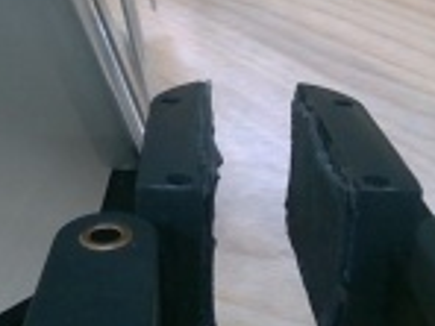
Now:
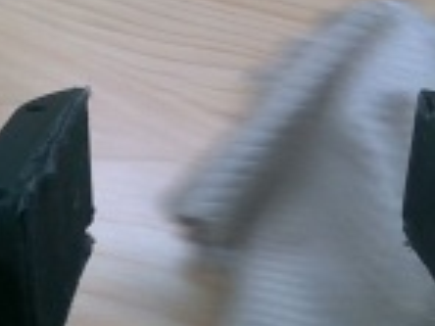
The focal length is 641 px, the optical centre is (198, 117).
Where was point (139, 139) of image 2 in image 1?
hidden
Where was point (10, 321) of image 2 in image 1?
on the gripper
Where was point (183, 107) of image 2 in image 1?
out of view
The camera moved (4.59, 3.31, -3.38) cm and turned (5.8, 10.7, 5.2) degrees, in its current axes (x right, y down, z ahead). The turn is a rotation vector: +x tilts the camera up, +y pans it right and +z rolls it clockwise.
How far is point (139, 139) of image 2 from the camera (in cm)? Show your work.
Match in image 1: hidden, so can't triangulate
Depth by eye ~ 19.5 cm
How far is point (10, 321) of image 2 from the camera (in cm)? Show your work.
Match in image 1: it moves with the camera, so can't triangulate
Depth by eye ~ 7.3 cm
